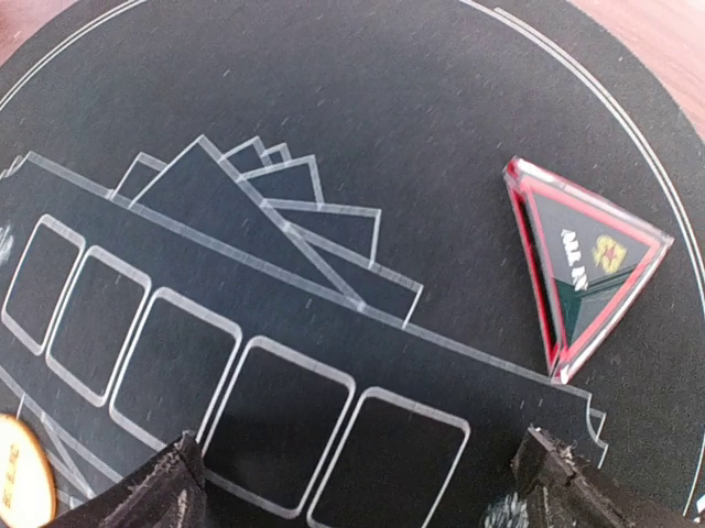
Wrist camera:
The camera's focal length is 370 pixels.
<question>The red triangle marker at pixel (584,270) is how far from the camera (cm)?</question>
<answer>10.2 centimetres or so.</answer>
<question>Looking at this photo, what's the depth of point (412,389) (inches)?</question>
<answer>The camera is 3.9 inches from point (412,389).</answer>
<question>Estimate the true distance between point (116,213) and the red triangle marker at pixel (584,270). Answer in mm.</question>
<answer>Around 158 millimetres.</answer>
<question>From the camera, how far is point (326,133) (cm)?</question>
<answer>12.0 centimetres from the camera.</answer>
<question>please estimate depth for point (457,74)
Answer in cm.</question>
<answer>Estimated at 12.7 centimetres.</answer>
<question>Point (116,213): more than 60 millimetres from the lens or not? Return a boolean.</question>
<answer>True</answer>
